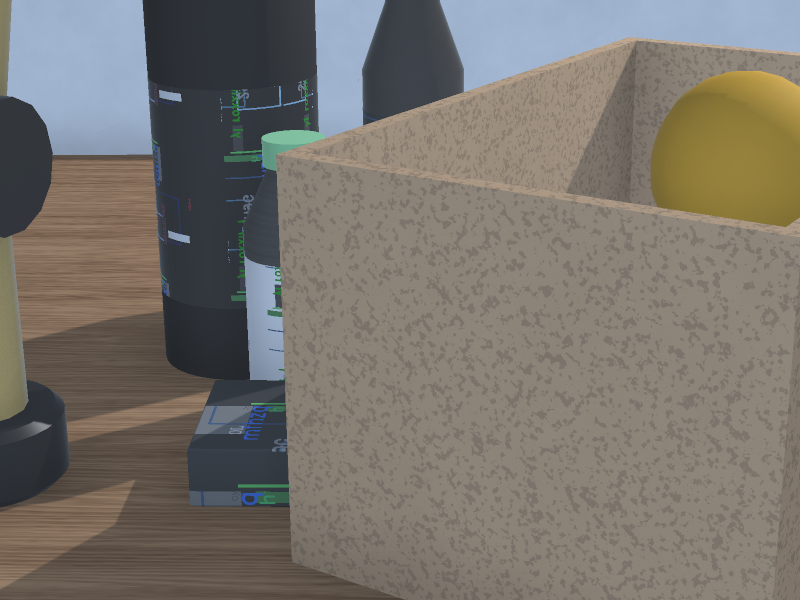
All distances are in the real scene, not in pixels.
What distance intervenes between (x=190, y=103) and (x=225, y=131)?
22 millimetres

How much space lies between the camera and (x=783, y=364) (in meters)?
0.467

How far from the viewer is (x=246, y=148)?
757 millimetres

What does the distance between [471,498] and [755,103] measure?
0.215 metres

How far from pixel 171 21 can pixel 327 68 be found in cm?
51.8

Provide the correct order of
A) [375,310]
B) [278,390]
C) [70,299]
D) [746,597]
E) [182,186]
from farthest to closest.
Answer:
[70,299], [182,186], [278,390], [375,310], [746,597]

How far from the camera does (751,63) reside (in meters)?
0.750

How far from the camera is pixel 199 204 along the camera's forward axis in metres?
0.768

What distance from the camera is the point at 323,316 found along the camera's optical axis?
0.566 metres

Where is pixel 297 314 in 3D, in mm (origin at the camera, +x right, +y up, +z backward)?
(-39, -6, -573)

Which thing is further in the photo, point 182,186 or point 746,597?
point 182,186

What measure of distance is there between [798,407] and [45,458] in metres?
0.343

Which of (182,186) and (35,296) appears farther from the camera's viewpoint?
(35,296)

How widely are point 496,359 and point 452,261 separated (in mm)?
38

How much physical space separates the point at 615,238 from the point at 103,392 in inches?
14.86

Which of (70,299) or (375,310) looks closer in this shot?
(375,310)

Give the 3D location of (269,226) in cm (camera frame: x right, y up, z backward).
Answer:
(-6.1, 3.4, -70.7)

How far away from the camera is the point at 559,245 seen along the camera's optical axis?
1.640 ft

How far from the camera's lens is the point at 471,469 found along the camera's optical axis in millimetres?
548

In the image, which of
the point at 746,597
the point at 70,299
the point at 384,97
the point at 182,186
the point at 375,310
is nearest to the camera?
the point at 746,597

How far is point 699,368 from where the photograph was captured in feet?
1.587

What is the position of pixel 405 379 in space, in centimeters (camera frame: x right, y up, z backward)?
(0.2, -2.9, -55.3)

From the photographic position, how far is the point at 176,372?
31.83 inches
